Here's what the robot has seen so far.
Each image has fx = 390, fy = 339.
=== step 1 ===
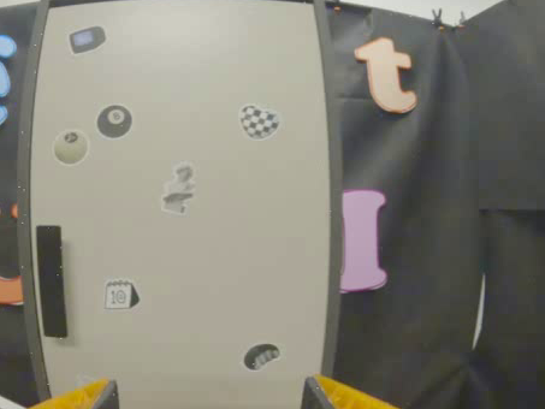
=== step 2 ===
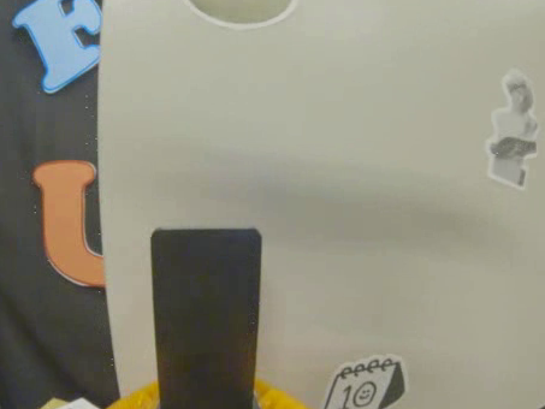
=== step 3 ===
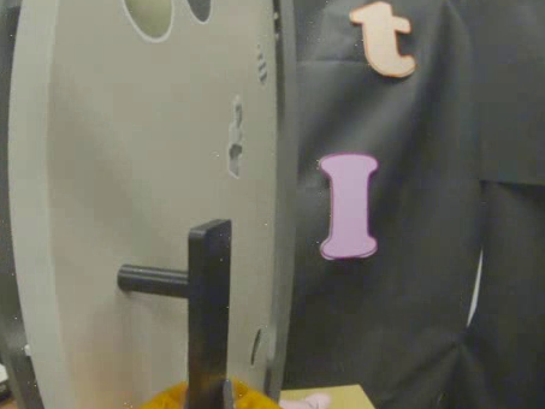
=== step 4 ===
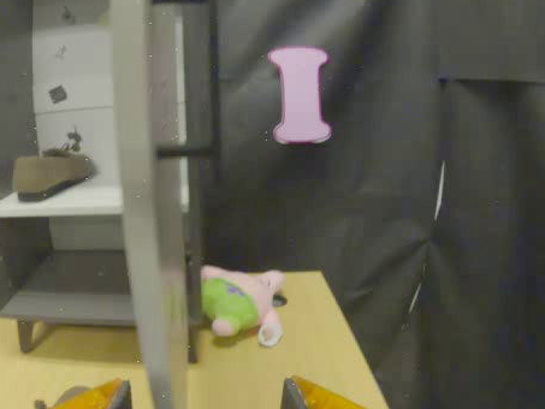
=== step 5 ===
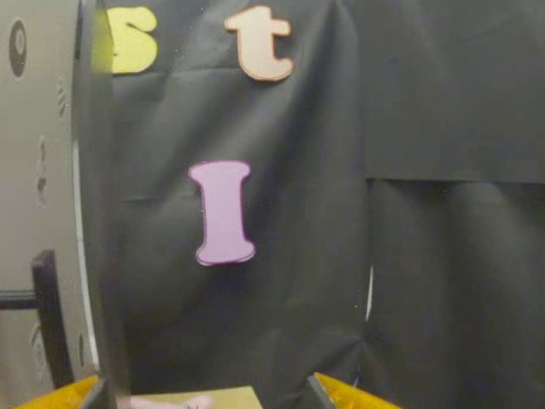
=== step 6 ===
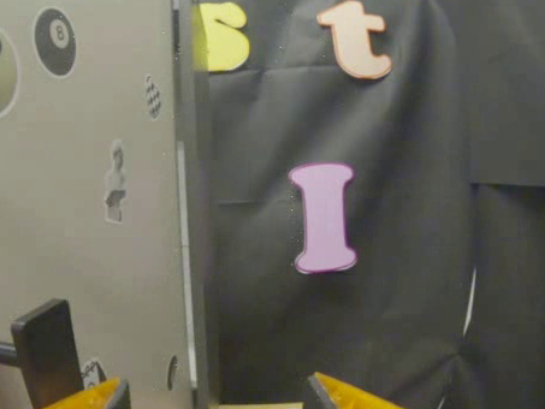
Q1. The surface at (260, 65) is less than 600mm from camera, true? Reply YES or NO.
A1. NO.

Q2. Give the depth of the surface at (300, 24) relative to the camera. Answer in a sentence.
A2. Its depth is about 1029mm.

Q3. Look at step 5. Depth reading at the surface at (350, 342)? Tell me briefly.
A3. Looks like 1210mm.

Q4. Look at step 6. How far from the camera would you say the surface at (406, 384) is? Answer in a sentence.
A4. It's roughly 1089mm from the lens.

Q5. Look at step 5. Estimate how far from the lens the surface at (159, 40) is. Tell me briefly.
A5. About 1029mm from the camera.

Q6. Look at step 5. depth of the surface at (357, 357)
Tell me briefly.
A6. Close to 1221mm.

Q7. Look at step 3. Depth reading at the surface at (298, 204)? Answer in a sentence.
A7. Its depth is about 1059mm.

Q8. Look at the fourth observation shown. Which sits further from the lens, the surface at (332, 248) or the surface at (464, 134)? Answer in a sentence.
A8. The surface at (332, 248) is more distant.

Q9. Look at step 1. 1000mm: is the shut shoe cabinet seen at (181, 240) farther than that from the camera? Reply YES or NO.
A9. NO.

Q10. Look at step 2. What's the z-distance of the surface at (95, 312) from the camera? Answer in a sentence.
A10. Its depth is about 775mm.

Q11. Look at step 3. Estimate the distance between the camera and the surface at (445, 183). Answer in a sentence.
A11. The surface at (445, 183) sits about 1106mm away.

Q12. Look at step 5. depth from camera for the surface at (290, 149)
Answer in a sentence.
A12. I'd say 1138mm.

